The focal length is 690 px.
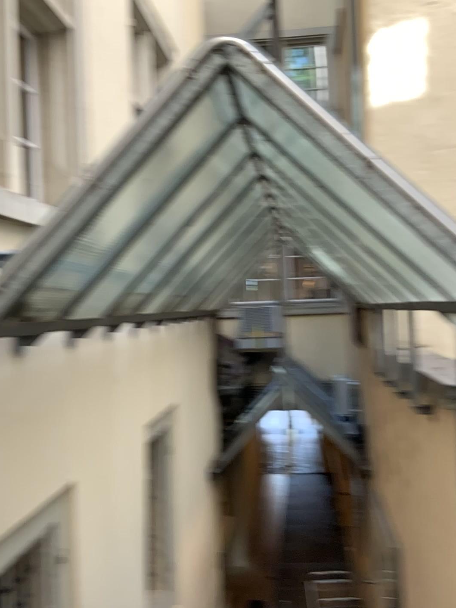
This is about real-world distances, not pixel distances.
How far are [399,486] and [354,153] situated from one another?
2.94 meters

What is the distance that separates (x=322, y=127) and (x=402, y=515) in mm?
3006

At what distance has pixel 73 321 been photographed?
2.92 metres

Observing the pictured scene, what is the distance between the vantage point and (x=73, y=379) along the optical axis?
347 cm

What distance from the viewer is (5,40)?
3.02m

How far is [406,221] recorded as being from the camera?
6.60 ft

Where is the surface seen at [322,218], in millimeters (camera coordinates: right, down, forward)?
(444, -404, 3242)

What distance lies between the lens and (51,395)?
315cm

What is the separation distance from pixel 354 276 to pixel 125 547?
6.56ft

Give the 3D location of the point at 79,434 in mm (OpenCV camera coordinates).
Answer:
(-750, 662, 3549)

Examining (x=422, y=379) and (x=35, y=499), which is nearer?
(x=35, y=499)

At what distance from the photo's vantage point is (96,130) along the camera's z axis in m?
3.98

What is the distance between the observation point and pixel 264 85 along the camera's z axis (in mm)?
2054

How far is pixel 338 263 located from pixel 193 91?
1.81 metres

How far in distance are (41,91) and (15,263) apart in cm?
183

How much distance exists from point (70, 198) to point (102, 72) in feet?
7.17

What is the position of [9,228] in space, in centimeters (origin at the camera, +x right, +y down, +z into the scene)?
(-83, -29, 266)

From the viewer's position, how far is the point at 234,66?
206 cm

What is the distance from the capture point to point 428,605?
12.1 ft
